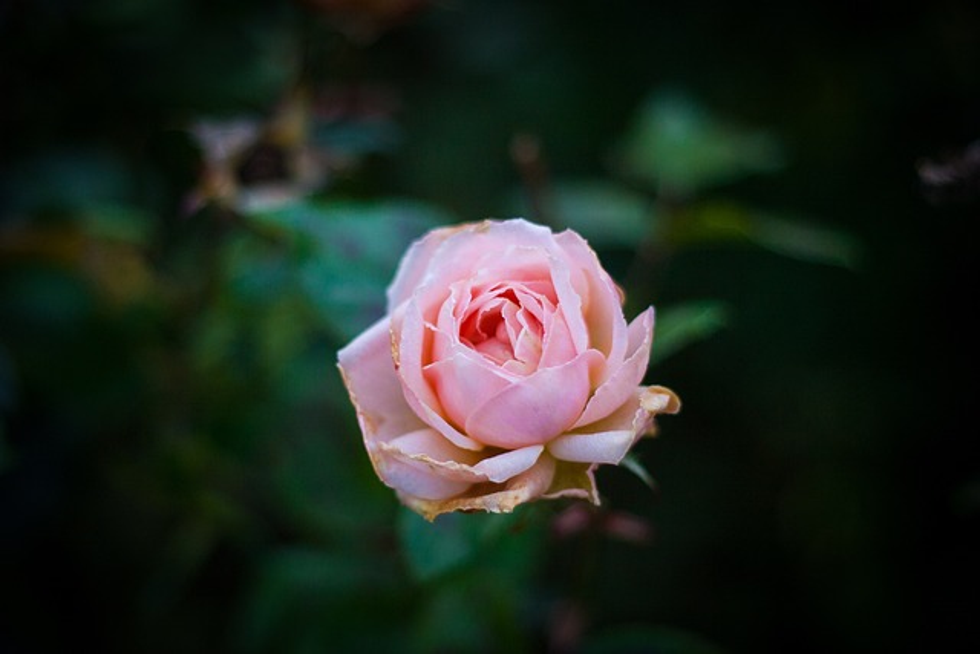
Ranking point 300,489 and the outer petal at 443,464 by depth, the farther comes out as point 300,489.
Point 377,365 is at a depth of 12.0 in.
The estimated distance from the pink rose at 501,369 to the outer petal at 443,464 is 0.9 in.
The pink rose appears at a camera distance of 11.3 in.
